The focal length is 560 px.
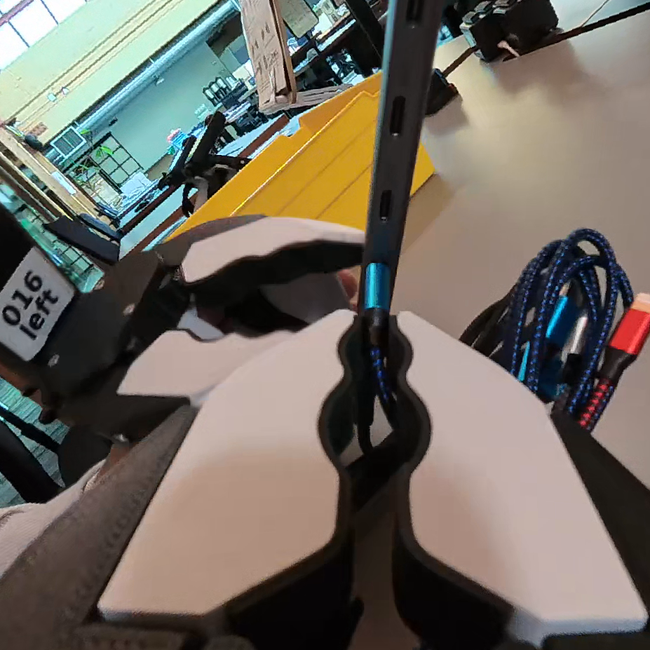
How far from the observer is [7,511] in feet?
1.095

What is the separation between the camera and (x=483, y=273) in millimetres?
343

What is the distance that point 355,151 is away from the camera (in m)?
0.499

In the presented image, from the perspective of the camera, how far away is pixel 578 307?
0.475 ft

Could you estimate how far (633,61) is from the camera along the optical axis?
43.4 cm

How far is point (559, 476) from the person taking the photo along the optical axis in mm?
80

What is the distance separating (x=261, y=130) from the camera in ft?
6.419

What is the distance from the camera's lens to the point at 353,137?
0.495 meters

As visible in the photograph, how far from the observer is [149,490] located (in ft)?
0.268

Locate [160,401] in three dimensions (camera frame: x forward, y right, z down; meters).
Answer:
(0.191, -0.052, 0.025)
